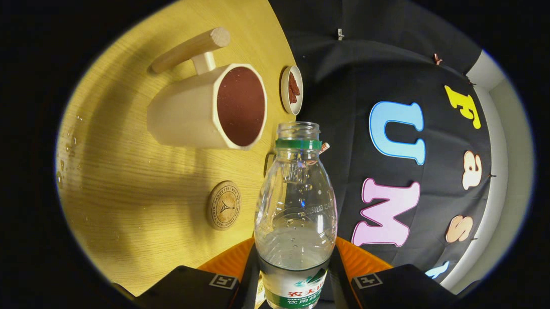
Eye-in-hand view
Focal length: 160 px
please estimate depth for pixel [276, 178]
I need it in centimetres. Maybe 10.0 cm.
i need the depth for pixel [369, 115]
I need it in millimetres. Roughly 629 mm.
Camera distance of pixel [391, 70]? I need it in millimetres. I'd estimate 621 mm.
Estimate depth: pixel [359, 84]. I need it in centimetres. About 67.3 cm.
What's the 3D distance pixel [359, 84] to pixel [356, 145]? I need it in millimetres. I get 375 mm.
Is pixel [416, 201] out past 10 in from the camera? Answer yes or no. yes
